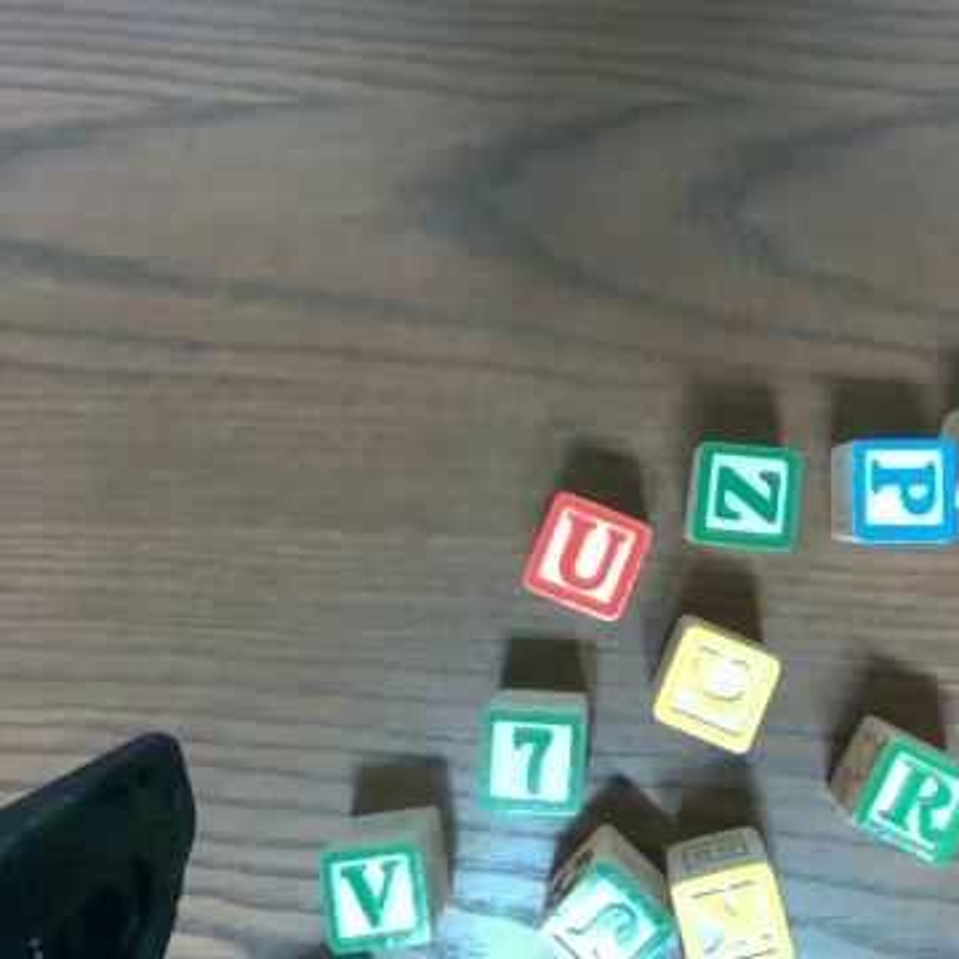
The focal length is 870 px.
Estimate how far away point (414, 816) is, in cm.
27.5
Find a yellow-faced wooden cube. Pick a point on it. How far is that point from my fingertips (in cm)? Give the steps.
Where the fingertips would meet: pixel (593, 787), depth ≈ 9.5 cm
Yellow-faced wooden cube: pixel (717, 675), depth ≈ 25.4 cm
Ahead = object depth - fingertip depth = 25.4 - 9.5 = 15.9 cm
Right of the fingertips ≈ 3.5 cm
Down from the fingertips ≈ 2.3 cm
Distance = sqrt(ahead^2 + right^2 + down^2) = sqrt(15.9^2 + 3.5^2 + 2.3^2) = 16.4 cm
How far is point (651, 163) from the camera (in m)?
0.291
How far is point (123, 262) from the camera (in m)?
0.294
